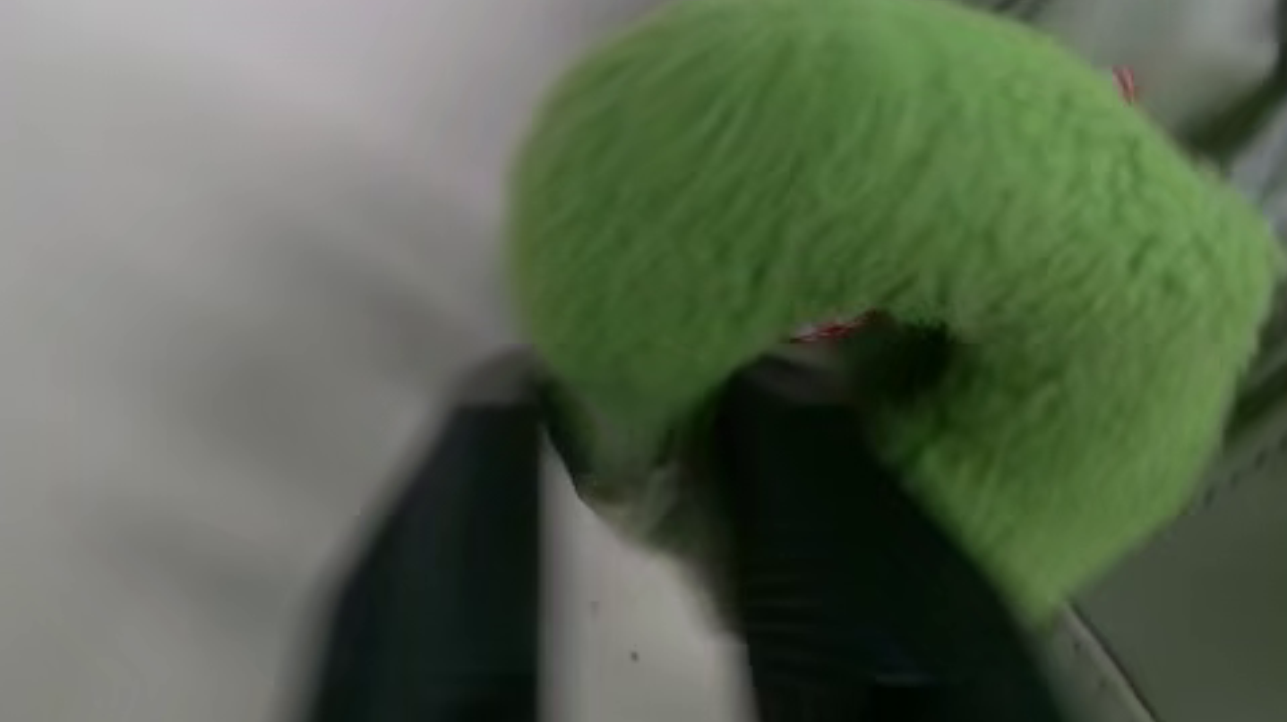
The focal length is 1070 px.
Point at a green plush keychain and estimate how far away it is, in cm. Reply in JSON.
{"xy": [785, 154], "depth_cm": 6.6}
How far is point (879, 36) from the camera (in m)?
0.067
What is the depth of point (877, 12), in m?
0.068
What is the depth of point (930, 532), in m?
0.067
